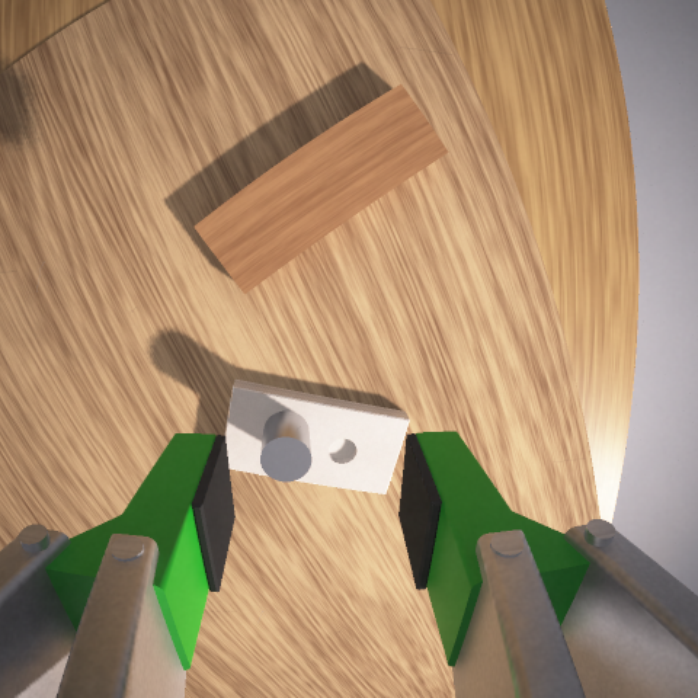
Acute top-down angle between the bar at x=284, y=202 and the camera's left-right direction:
35°
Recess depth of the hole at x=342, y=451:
0.4 cm
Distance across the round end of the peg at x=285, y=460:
1.8 cm
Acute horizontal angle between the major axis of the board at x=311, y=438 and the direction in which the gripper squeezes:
13°
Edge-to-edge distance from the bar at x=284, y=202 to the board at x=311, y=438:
3.5 cm
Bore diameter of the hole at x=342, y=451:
1.1 cm
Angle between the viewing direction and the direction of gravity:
17°
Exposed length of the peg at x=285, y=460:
2.2 cm
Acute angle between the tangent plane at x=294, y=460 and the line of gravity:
90°
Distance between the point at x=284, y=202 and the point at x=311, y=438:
8.8 cm
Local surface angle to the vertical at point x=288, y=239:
90°
